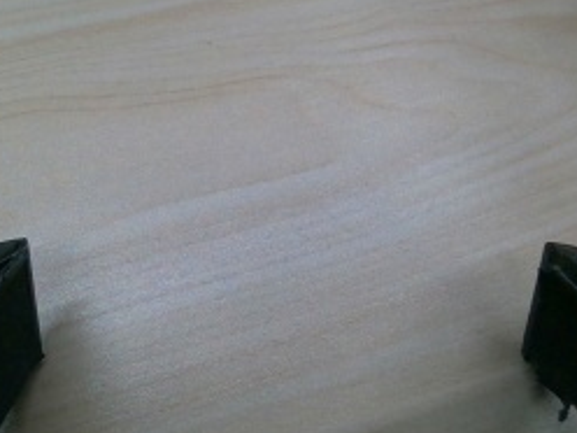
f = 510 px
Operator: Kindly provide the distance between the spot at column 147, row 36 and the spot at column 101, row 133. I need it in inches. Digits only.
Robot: 1.3
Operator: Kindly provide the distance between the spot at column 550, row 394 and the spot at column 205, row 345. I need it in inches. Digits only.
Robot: 2.7
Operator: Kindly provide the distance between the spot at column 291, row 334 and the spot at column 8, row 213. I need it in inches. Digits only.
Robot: 2.7
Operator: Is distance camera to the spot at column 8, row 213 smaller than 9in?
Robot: Yes.
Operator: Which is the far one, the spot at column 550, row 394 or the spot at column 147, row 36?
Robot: spot at column 147, row 36
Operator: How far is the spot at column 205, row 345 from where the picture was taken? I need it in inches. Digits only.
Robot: 3.9
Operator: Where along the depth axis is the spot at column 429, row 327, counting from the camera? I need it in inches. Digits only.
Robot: 4.2
